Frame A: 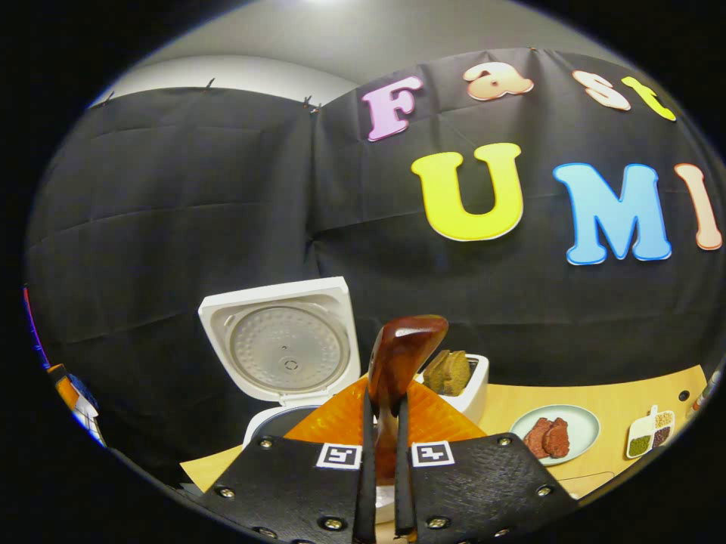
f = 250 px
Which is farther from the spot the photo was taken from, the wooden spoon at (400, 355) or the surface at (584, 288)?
Probably the surface at (584, 288).
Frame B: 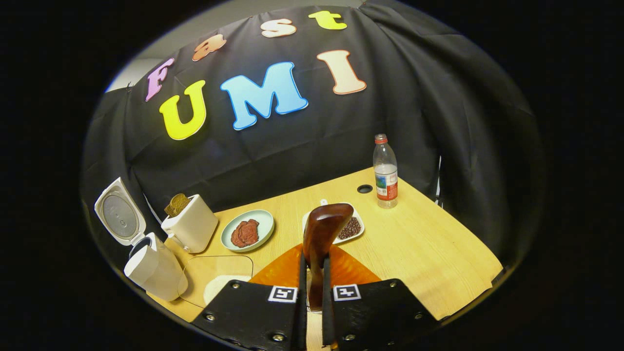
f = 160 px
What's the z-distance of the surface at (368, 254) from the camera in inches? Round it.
That's 11 in.
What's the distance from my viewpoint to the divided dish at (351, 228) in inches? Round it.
Looks like 14 in.
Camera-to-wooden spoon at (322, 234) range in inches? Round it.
4 in.
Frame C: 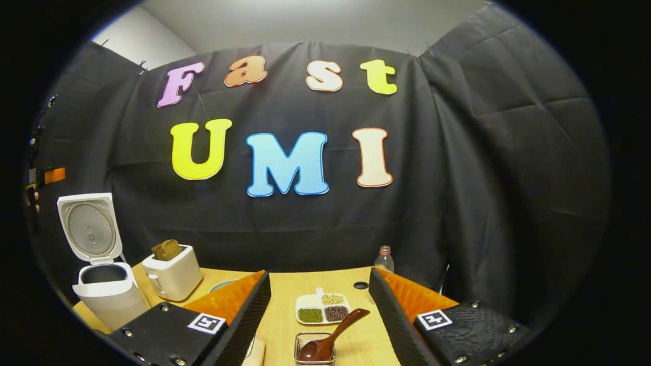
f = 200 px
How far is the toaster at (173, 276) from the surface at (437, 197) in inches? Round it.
41 in
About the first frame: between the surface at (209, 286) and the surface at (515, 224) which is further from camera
The surface at (209, 286) is further.
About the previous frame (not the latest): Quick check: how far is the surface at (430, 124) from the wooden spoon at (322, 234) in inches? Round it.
Just about 27 in.
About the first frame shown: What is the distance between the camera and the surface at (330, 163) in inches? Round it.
Close to 36 in.
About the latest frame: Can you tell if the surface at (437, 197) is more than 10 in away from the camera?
yes
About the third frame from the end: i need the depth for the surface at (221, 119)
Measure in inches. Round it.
Roughly 30 in.
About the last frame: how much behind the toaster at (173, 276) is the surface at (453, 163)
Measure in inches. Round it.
By about 12 in.
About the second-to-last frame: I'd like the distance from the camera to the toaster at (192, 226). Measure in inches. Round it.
It's 15 in away.
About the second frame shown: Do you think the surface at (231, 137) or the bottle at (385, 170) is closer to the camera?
The bottle at (385, 170) sits closer.
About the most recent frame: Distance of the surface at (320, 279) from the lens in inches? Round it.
26 in.
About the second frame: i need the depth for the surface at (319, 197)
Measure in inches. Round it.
About 22 in.
